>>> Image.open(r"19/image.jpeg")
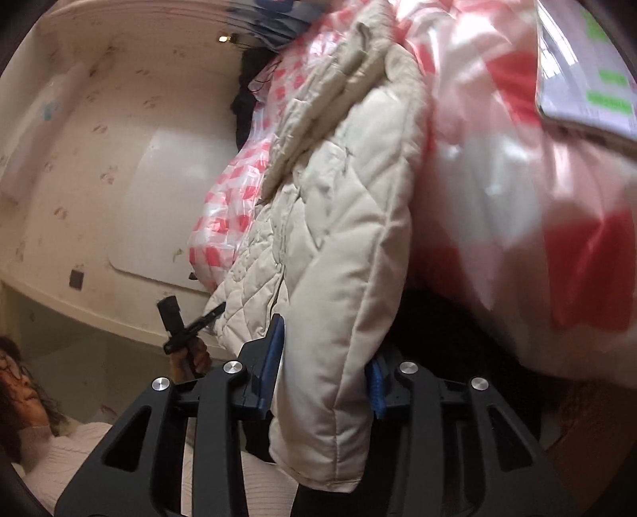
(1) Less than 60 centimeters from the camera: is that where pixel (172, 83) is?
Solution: no
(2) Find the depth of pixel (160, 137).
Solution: about 105.8 centimeters
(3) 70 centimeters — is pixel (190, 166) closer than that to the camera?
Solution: no
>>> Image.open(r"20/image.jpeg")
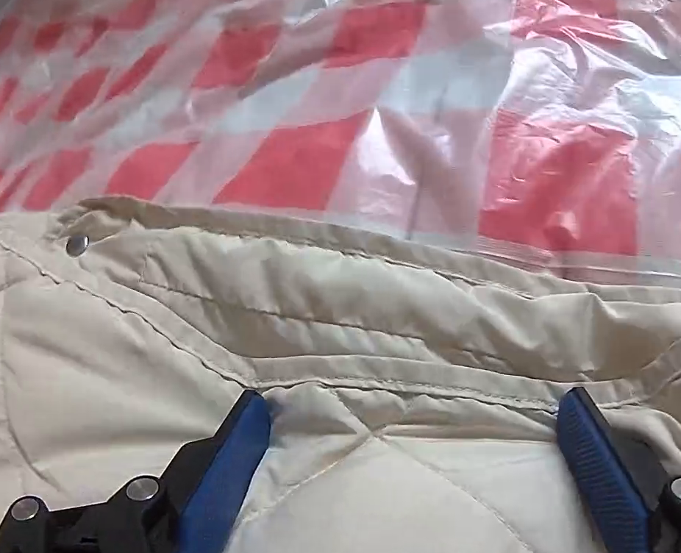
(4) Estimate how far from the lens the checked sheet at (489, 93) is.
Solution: about 17.2 centimeters
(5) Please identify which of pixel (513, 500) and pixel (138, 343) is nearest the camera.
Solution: pixel (513, 500)
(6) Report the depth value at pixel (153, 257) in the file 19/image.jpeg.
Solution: about 99.6 centimeters
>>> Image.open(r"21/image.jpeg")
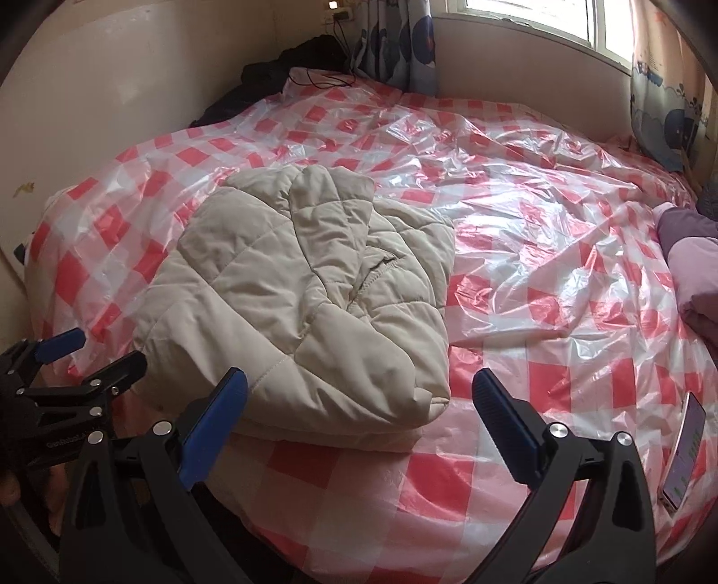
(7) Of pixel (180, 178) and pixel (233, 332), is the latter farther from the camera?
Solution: no
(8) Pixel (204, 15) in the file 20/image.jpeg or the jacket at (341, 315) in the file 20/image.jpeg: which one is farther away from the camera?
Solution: pixel (204, 15) in the file 20/image.jpeg
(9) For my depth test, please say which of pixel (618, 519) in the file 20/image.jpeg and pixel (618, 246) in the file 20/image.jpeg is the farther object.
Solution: pixel (618, 246) in the file 20/image.jpeg
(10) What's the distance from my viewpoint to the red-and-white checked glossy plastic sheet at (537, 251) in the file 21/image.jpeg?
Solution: about 35.1 centimeters
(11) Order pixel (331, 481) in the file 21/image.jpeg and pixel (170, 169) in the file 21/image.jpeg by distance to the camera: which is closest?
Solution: pixel (331, 481) in the file 21/image.jpeg
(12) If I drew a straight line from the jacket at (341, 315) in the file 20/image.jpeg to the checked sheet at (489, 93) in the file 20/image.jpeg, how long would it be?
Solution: about 11.3 centimeters
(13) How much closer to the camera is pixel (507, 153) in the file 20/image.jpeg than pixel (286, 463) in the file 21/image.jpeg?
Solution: 3.2 centimeters
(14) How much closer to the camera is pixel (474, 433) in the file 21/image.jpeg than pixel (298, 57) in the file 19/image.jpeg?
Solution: 61.9 centimeters
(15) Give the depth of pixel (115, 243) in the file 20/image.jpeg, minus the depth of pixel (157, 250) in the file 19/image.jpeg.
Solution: -82.9 centimeters
